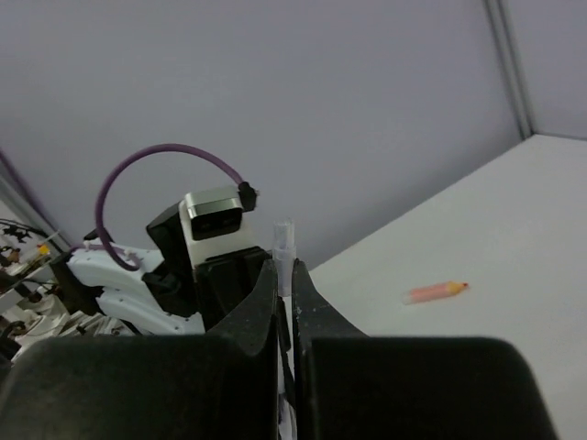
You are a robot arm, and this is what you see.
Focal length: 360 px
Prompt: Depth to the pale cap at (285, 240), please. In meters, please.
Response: Approximately 0.146 m.

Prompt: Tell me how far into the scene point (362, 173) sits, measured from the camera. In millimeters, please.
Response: That's 814 mm.

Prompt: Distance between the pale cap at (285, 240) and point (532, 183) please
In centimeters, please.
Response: That's roughly 69.2 cm.

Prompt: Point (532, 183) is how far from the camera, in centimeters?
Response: About 66.4 cm from the camera.

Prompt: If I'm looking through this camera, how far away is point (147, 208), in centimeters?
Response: It's roughly 75.4 cm from the lens.

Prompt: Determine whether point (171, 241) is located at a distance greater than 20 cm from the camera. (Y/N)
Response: Y

